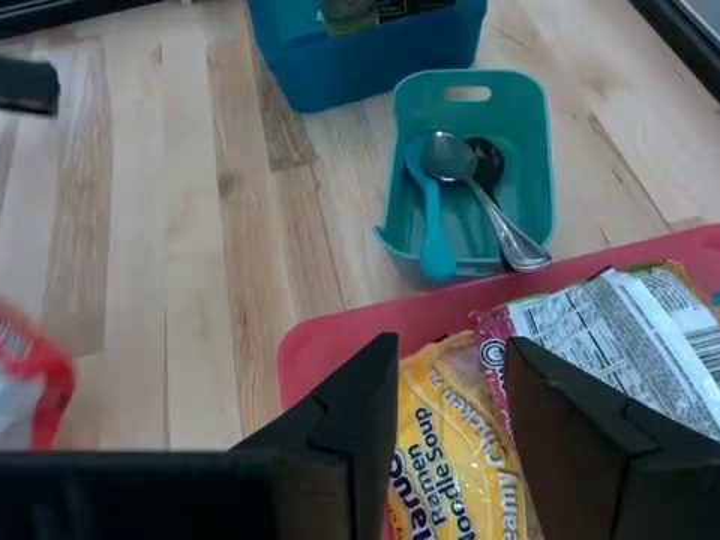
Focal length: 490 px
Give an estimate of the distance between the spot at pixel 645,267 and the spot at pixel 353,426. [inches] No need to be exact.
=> Looks like 9 in.
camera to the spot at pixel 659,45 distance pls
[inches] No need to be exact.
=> The camera is 16 in from the spot at pixel 659,45.
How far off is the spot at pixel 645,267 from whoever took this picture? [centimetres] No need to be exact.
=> Approximately 23 cm.
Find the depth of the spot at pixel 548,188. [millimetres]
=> About 283 mm.
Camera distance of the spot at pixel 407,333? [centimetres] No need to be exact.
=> About 27 cm from the camera.
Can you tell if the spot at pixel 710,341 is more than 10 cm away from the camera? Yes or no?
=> Yes.
